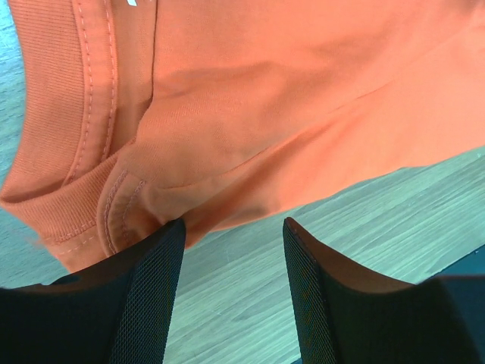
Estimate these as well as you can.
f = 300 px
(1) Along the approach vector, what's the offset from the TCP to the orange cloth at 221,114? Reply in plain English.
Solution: About 2.0 centimeters, forward only.
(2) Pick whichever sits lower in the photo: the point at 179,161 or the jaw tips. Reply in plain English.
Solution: The jaw tips are lower in the photo.
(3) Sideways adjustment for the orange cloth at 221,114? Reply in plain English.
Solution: Should be 0.3 centimeters left.
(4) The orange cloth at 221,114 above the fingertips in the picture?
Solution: Yes.
